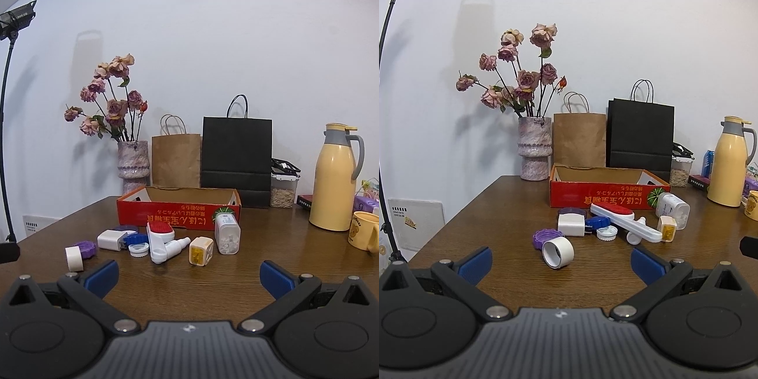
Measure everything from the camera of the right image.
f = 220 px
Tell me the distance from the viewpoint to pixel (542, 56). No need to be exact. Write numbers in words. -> fifty-five centimetres
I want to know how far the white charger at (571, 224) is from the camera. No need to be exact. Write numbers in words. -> forty centimetres
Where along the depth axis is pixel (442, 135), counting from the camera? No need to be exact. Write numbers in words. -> eighty-six centimetres
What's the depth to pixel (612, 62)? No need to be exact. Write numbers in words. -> seventy-eight centimetres
